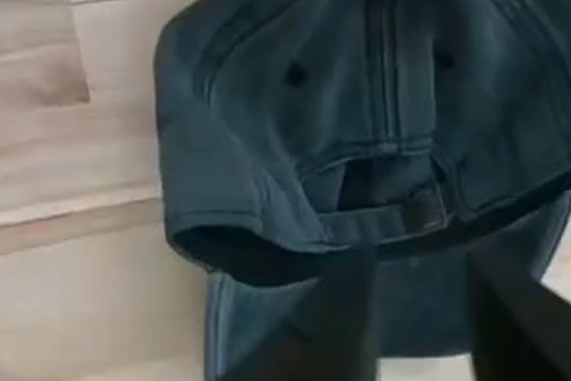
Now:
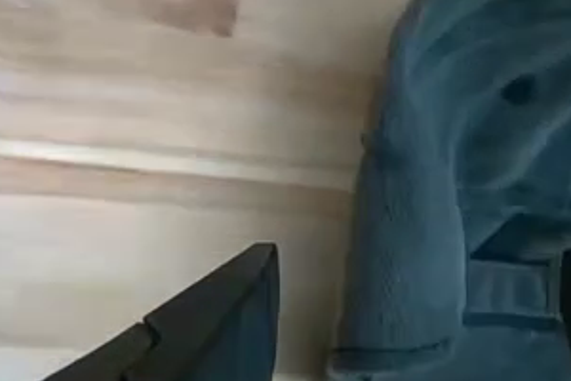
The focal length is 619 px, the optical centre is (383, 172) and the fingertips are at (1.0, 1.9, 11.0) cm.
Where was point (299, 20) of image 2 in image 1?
[131, 76]
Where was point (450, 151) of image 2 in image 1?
[272, 137]
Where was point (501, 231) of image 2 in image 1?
[346, 182]
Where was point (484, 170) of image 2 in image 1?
[305, 140]
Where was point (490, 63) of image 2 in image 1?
[257, 62]
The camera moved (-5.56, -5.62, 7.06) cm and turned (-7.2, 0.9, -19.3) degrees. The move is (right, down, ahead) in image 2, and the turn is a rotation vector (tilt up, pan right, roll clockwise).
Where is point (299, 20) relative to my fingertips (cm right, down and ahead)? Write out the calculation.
Same point in image 1: (131, 76)
Lens distortion: small
Without the rotation = (131, 76) rotated by (7.2, -0.9, 19.3) degrees = (172, -89)
Shift in x = 172 − 299 = -127 px
Pixels from centre = 172 − 383 = -211 px
Depth = (focal length × move right − pixels from centre × move ahead) / shift = (619 × (-5.56) − (-211) × 7.06) / (-127) = (-3441.64 − (-1489.66)) / (-127) = -1951.98 / (-127) = 15.4 cm
Right of the camera = (x − centre x) × depth / focal length = (299 − 383) × 15.4 / 619 = -2.1 cm
Down from the camera = (y − centre y) × depth / focal length = (20 − 172) × 15.4 / 619 = -3.8 cm
From the fingertips = (right, down, depth) − fingertips = (-2.1, -3.8, 15.4) − (1.0, 1.9, 11.0) = (-3.1, -5.7, 4.4) cm
Between the fingers? no
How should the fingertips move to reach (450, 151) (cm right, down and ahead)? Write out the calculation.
Same point in image 1: (272, 137)
Lens distortion: small
Without the rotation = (272, 137) rotated by (7.2, -0.9, 19.3) degrees = (291, 22)
Shift in x = 291 − 450 = -159 px
Pixels from centre = 291 − 383 = -92 px
Depth = (focal length × move right − pixels from centre × move ahead) / shift = (619 × (-5.56) − (-92) × 7.06) / (-159) = (-3441.64 − (-649.52)) / (-159) = -2792.12 / (-159) = 17.6 cm
Right of the camera = (x − centre x) × depth / focal length = (450 − 383) × 17.6 / 619 = 1.9 cm
Down from the camera = (y − centre y) × depth / focal length = (151 − 172) × 17.6 / 619 = -0.6 cm
From the fingertips = (right, down, depth) − fingertips = (1.9, -0.6, 17.6) − (1.0, 1.9, 11.0) = (0.9, -2.5, 6.6) cm
Between the fingers? no
